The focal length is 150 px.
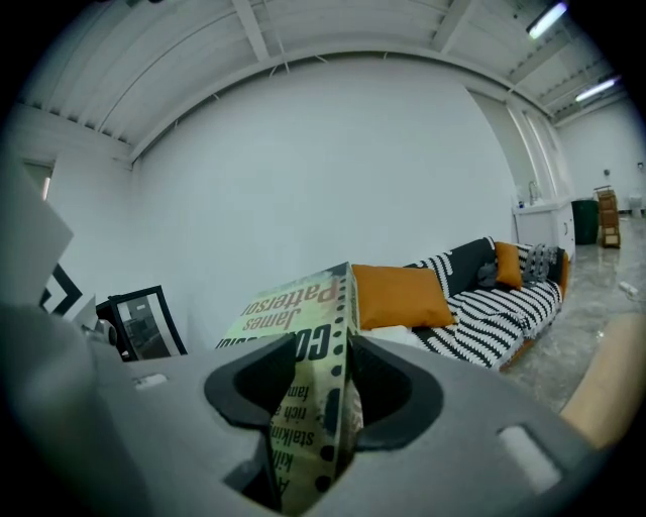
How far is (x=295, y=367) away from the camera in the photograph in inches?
3.99

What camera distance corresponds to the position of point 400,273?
2.601 ft

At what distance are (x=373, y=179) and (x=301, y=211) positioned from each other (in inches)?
20.74

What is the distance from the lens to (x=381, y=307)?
2.089 ft

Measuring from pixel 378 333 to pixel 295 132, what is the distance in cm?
133.6

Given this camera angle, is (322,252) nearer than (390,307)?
No

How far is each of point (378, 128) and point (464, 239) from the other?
41.60 inches

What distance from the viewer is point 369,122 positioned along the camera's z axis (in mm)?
874

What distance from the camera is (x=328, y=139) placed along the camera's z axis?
35.36 inches

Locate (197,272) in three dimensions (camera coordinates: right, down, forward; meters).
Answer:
(-1.025, 0.091, 1.007)

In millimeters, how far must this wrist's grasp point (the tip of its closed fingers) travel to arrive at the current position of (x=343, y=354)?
25

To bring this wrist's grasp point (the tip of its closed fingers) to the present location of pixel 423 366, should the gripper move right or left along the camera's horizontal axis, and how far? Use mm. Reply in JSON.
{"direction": "right", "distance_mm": 55}

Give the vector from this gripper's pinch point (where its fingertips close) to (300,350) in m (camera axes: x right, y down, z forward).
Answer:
(-0.013, 0.018, 0.004)

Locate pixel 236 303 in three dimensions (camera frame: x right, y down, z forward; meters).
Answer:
(-0.661, 0.317, 1.018)

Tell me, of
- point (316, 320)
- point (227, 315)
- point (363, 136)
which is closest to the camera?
point (316, 320)

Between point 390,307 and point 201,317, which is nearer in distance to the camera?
point 390,307

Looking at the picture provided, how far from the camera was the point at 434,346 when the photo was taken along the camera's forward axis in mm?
517

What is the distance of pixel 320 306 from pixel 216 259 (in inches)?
46.28

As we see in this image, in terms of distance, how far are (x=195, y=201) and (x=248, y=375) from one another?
1.452 m

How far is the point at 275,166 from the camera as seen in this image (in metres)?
0.925

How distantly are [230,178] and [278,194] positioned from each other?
419 millimetres

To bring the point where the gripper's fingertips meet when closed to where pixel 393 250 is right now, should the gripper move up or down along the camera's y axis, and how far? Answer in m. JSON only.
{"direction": "up", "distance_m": 0.117}

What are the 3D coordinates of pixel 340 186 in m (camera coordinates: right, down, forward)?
(0.095, -0.482, 0.928)

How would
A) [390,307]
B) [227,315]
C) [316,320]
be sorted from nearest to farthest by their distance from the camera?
[316,320] < [390,307] < [227,315]

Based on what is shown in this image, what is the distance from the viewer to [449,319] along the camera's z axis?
1.957 ft

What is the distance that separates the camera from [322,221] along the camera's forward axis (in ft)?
3.121

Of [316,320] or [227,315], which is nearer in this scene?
[316,320]
